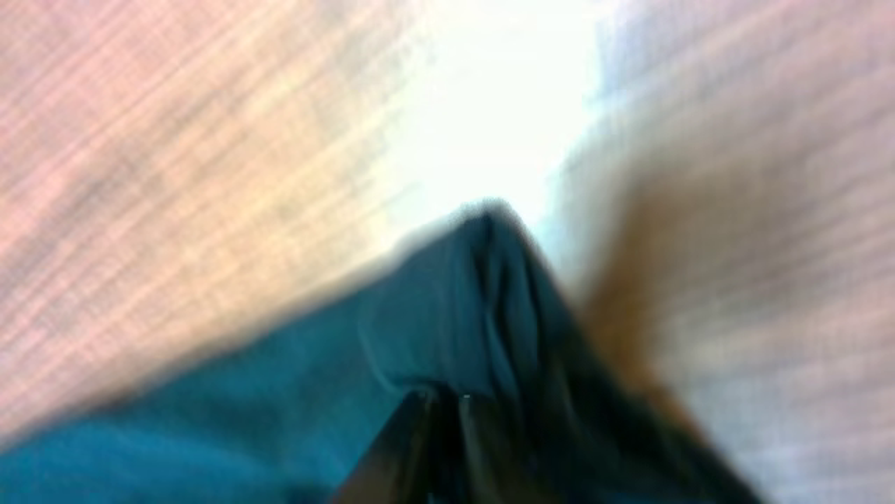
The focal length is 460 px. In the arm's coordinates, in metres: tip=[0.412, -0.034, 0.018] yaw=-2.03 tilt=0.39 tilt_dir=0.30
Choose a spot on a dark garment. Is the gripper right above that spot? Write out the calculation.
Dark garment: pixel (253, 433)
Going straight down, the gripper lands at: (464, 378)
Gap right in the picture ≈ -0.068 m
Gap up in the picture ≈ -0.029 m
Picture right, in the arm's axes = (cos(yaw), sin(yaw)) = (cos(-2.03), sin(-2.03)) = (-0.443, -0.896)
Picture up, in the arm's axes = (-sin(yaw), cos(yaw)) = (0.896, -0.443)
Move = gap right × picture right + gap up × picture up = -0.068 × (-0.443, -0.896) + (-0.029) × (0.896, -0.443) = (0.004, 0.074) m
Target = tip + move = (0.412, -0.034) + (0.004, 0.074) = (0.416, 0.040) m
Distance to move = √(0.004² + 0.074²) = 0.074 m
Lined up (within 0.02 m)? 0.074 ≥ 0.02, so no
